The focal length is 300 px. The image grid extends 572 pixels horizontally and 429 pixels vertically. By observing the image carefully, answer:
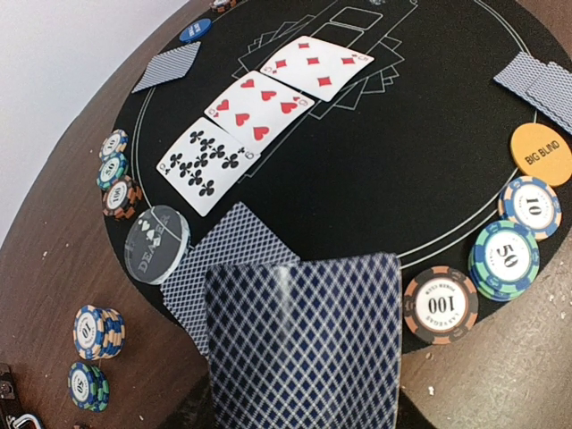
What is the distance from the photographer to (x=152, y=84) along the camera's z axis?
30.2cm

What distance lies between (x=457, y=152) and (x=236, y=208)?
0.150 m

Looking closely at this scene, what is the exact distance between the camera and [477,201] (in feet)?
0.507

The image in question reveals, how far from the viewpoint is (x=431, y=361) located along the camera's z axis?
0.136 metres

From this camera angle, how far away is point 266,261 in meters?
0.180

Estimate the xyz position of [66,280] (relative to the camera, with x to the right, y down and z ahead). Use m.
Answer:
(-0.232, 0.058, 0.243)

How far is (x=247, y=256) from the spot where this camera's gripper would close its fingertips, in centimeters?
10.2

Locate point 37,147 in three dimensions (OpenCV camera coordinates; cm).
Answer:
(-40.2, -11.9, 34.2)

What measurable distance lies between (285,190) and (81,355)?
20.1 cm

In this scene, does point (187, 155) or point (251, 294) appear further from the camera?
point (187, 155)

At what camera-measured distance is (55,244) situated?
0.271 m

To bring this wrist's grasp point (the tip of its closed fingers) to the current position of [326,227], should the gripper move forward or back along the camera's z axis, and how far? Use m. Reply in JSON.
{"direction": "forward", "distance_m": 0.085}

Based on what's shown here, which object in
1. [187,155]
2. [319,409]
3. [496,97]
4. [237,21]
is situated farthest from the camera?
[237,21]

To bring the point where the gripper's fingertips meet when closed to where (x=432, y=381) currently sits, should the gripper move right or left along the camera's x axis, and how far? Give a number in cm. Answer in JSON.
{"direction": "right", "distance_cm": 7.1}

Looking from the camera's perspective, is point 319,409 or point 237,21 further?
point 237,21

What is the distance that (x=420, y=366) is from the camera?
13.6 centimetres

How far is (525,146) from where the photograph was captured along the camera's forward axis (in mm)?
151

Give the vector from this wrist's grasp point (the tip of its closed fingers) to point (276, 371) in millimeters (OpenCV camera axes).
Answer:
(-5, -22, -36)

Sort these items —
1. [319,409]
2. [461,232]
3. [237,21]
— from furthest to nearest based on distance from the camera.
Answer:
[237,21], [461,232], [319,409]

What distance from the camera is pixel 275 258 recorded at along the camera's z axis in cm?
17.9

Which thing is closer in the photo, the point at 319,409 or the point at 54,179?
the point at 319,409

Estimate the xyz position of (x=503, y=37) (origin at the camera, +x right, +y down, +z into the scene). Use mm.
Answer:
(189, -167, 190)

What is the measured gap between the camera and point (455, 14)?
21.5cm

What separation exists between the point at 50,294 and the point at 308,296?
1.089ft

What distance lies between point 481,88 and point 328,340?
21.9cm

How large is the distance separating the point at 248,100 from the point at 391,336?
0.228m

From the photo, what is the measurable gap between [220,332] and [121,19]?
20.38 inches
